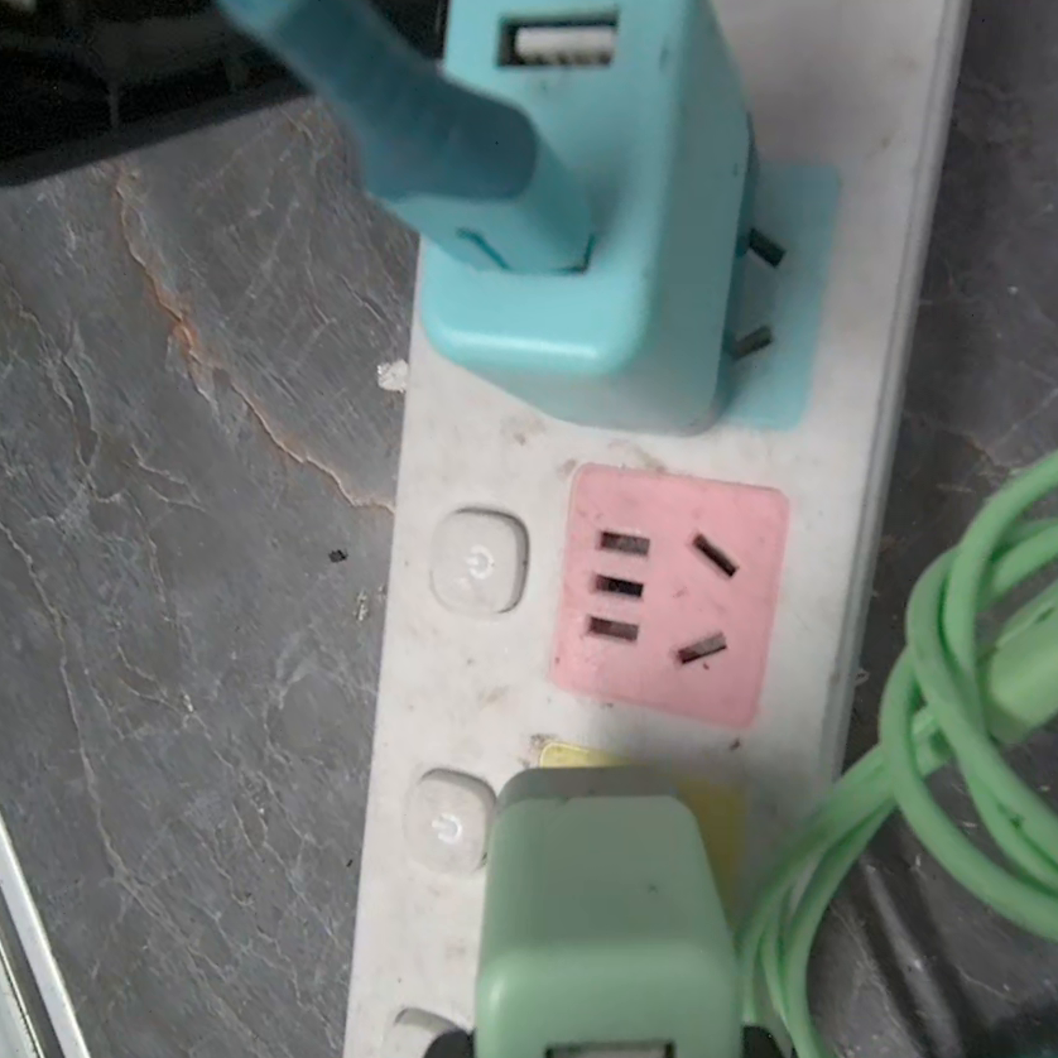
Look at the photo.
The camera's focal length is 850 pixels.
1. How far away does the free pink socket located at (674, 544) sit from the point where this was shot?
The picture puts the free pink socket located at (674, 544) at a depth of 12.9 centimeters.
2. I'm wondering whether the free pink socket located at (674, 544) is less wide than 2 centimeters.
no
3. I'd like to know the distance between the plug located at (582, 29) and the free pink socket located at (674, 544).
Taking depth into account, the plug located at (582, 29) and the free pink socket located at (674, 544) are 6.5 centimeters apart.
